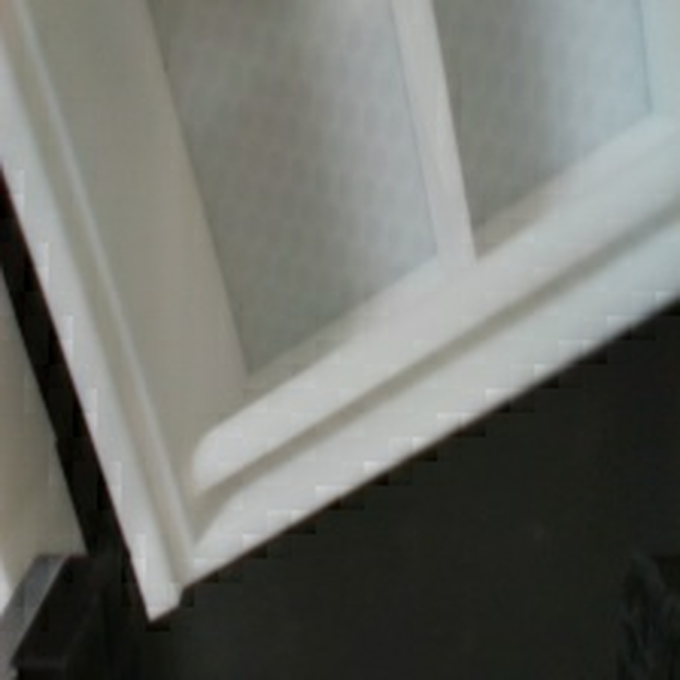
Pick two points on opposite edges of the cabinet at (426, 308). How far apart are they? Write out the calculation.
Real span ≈ 10.9 cm
Edges: (53, 308), (657, 308)
Span in pixels = 657 − 53 = 604 px
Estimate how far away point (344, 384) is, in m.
0.09
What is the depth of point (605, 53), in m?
0.13
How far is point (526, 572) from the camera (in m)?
0.16
